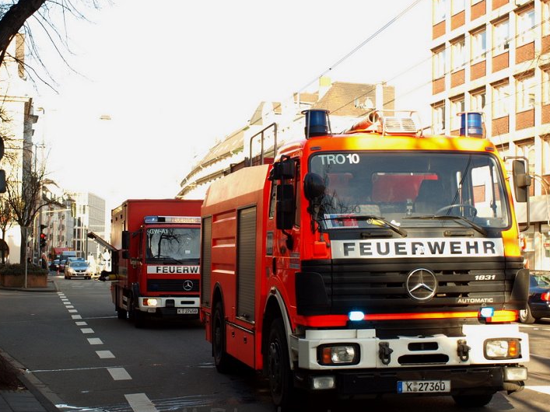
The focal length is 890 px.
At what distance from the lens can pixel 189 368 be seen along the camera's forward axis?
12.9 m

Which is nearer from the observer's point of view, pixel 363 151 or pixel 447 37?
pixel 363 151

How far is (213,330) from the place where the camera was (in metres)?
12.6

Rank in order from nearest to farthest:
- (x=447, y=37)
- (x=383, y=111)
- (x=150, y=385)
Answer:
1. (x=383, y=111)
2. (x=150, y=385)
3. (x=447, y=37)

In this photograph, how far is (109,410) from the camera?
30.8 ft

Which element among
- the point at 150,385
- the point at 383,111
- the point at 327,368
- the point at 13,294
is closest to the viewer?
the point at 327,368

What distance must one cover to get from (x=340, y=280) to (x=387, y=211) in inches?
31.5

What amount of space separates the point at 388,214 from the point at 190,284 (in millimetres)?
12275

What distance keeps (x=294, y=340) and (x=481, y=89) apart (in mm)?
39777

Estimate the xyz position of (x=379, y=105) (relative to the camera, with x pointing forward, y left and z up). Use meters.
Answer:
(61.15, -7.13, 6.89)

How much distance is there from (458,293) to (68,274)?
2478 inches

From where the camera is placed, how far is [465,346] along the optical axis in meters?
7.98

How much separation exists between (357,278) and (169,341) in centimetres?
995

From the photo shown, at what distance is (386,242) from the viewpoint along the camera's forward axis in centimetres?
797

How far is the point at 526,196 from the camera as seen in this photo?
858cm

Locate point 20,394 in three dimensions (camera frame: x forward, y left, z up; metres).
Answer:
(9.35, 2.68, -1.99)

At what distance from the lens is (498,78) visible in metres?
43.7

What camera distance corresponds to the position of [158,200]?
2042 cm

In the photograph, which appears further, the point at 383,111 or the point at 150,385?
the point at 150,385

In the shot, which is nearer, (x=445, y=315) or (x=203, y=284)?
(x=445, y=315)

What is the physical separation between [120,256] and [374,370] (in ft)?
51.8

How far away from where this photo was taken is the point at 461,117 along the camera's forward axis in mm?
9298

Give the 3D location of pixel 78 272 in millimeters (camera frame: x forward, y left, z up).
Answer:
(68651, 15151, -5142)
